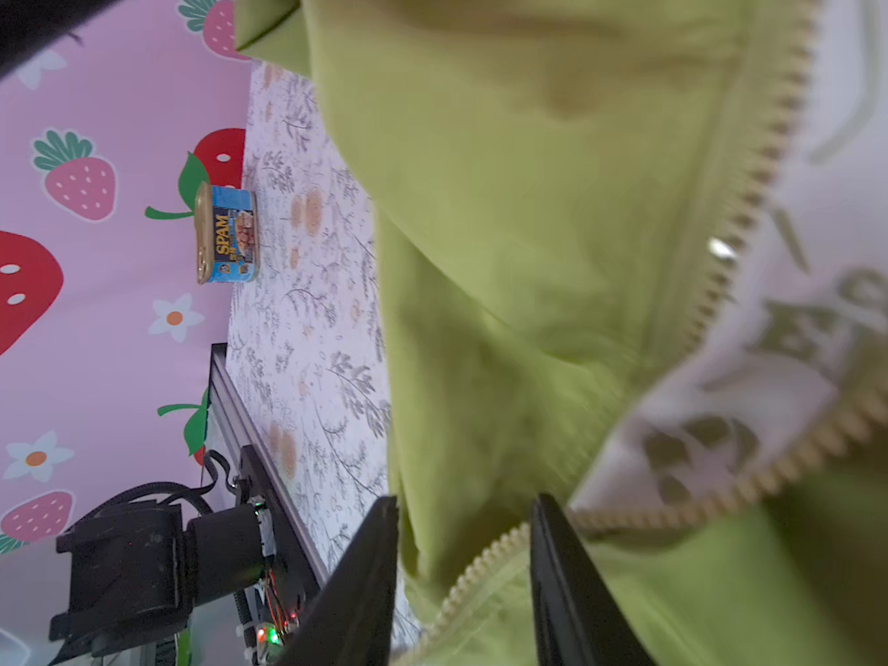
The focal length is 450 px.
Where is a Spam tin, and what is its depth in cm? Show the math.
Position in the image: (226, 207)
Edges: (225, 187), (228, 281)
Span in pixels = √((228 − 225)² + (281 − 187)²) = 94 px
Actual span ≈ 9.7 cm
Distance from the camera = focal length × actual span / span in pixels = 450 × 9.7 / 94 = 46.4 cm
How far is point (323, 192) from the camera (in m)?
0.351
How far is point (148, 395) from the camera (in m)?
0.602
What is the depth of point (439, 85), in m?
0.097
